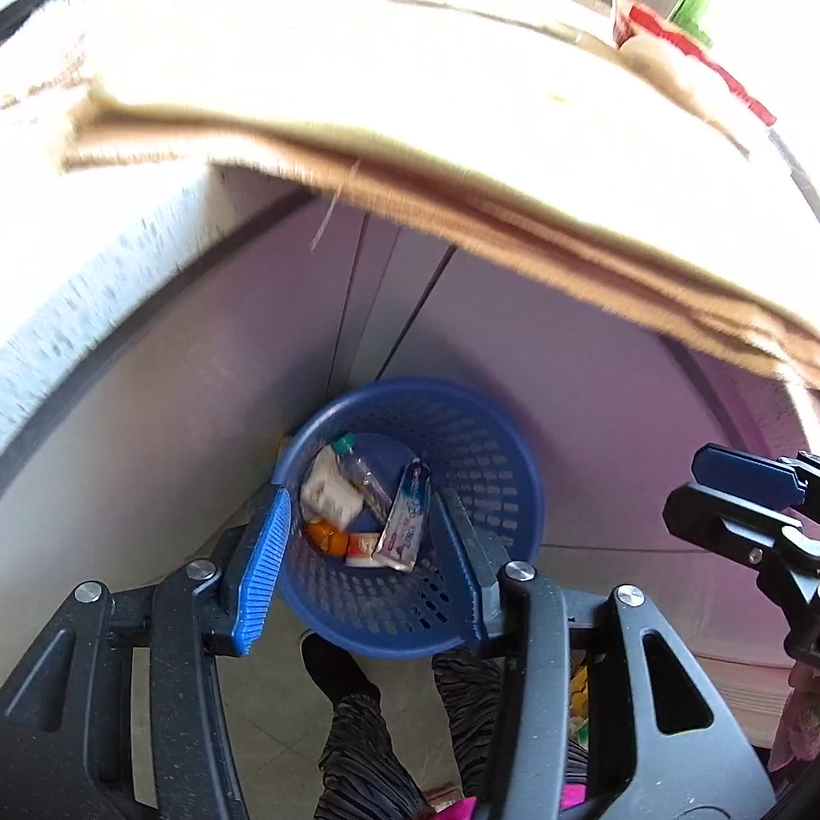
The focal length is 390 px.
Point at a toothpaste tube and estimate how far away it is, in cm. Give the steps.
Location: (406, 522)
Opposite edges: (391, 567), (425, 465)
Size in pixels = sqrt((425 - 391)^2 + (567 - 465)^2) = 108 px
True size: about 13.6 cm
Distance from the camera = focal length * true size / size in pixels = 390 * 13.6 / 108 = 49.1 cm
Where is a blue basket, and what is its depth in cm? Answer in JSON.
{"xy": [378, 613], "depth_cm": 35.8}
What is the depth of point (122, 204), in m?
0.07
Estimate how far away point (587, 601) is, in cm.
6.4
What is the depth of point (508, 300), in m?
0.25
